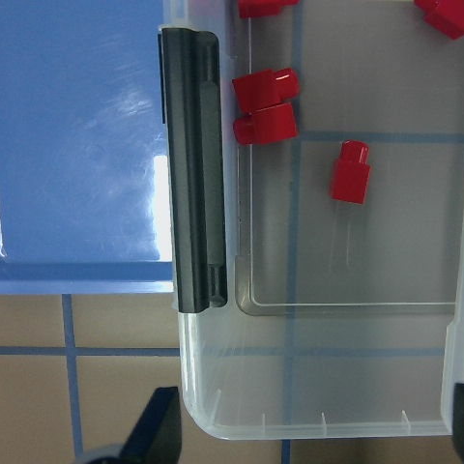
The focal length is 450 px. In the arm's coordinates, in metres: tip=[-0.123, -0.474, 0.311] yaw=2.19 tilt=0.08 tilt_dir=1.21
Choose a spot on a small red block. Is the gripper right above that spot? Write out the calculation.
Small red block: at (351, 172)
Going straight down, the gripper lands at: (279, 235)
Gap right in the picture ≈ 0.067 m
Gap up in the picture ≈ 0.066 m
Picture right, in the arm's axes = (cos(yaw), sin(yaw)) = (cos(2.19), sin(2.19)) = (-0.580, 0.814)
Picture up, in the arm's axes = (-sin(yaw), cos(yaw)) = (-0.814, -0.580)
Move = gap right × picture right + gap up × picture up = 0.067 × (-0.580, 0.814) + 0.066 × (-0.814, -0.580) = (-0.093, 0.016) m
New position = tip + move = (-0.123, -0.474) + (-0.093, 0.016) = (-0.216, -0.458) m
Distance to move = √((-0.093)² + 0.016²) = 0.094 m
Lined up (within 0.02 m)? 0.094 ≥ 0.02, so no
